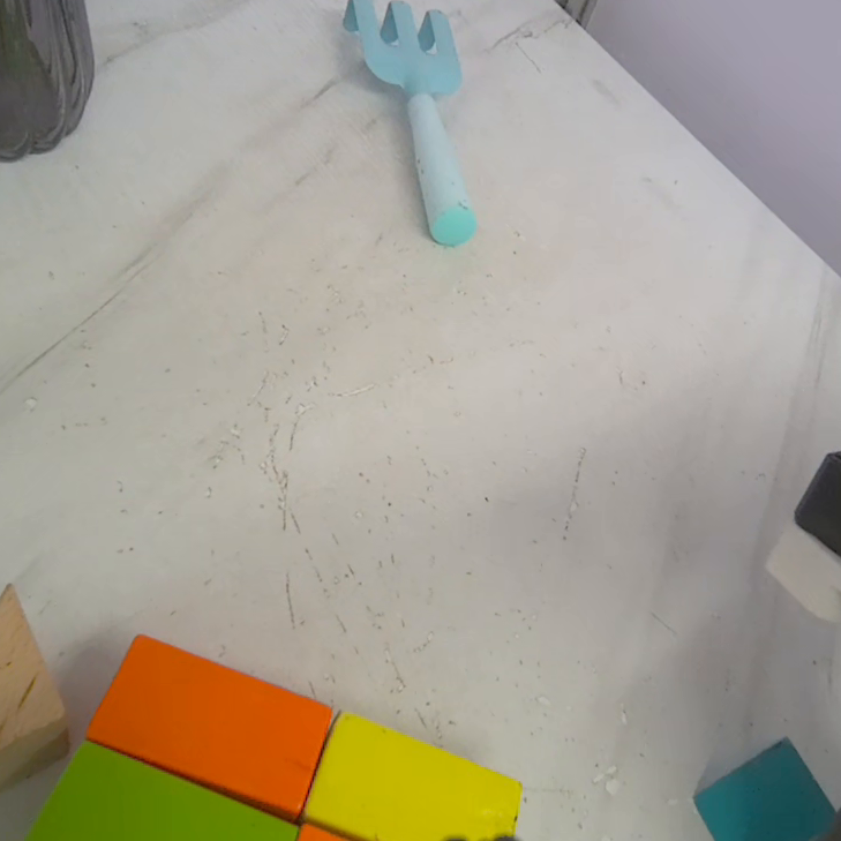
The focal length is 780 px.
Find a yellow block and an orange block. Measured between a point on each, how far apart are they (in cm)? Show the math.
Yellow block: at (400, 796), depth: about 22.2 cm
Orange block: at (200, 720), depth: about 21.5 cm
Difference in the image plane: about 5.9 cm
Depth difference = 22.2 - 21.5 = 0.7 cm
Distance = sqrt(difference in the image plane^2 + depth difference^2) = sqrt(5.9^2 + 0.7^2) = 5.9 cm
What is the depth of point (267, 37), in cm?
48.8
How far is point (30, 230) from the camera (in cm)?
33.1
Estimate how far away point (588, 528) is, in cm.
34.9
